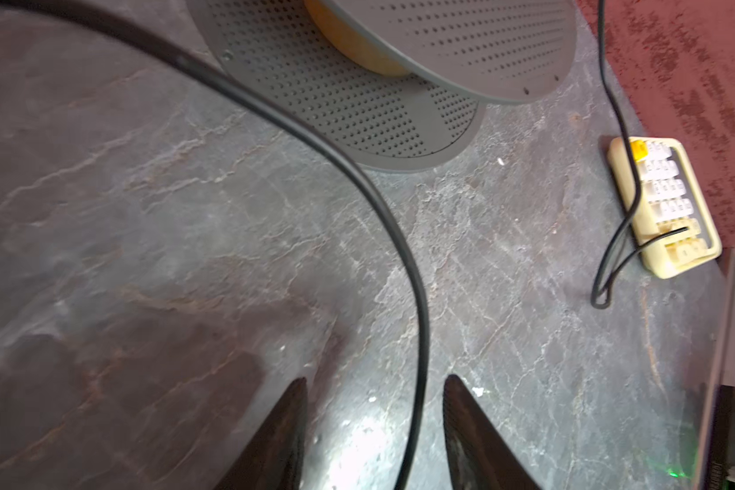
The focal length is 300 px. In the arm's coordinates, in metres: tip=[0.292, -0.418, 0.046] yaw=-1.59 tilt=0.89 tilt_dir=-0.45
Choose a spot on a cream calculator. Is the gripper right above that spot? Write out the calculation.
Cream calculator: at (664, 210)
Spot straight below the gripper: (332, 380)
Offset right in the picture ≈ 0.294 m
Offset up in the picture ≈ 0.110 m
Picture right, in the arm's axes = (cos(yaw), sin(yaw)) = (cos(-1.59), sin(-1.59)) = (-0.019, -1.000)
Picture up, in the arm's axes = (-sin(yaw), cos(yaw)) = (1.000, -0.019)
Move = offset right × picture right + offset up × picture up = 0.294 × (-0.019, -1.000) + 0.110 × (1.000, -0.019) = (0.104, -0.296) m
New position = tip + move = (0.292, -0.418) + (0.104, -0.296) = (0.396, -0.714) m
Length of the move = √(0.104² + (-0.296)²) = 0.314 m
Lined up (within 0.02 m)? 0.314 ≥ 0.02, so no
